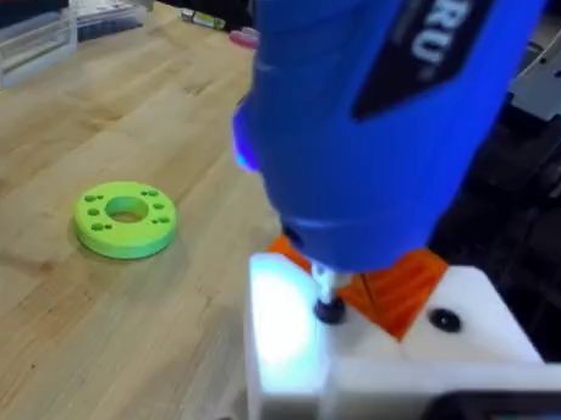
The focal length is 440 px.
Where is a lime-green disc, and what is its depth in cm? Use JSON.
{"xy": [126, 213], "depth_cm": 41.3}
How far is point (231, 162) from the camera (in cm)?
52.2
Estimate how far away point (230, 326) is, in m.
0.339
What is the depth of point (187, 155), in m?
0.515
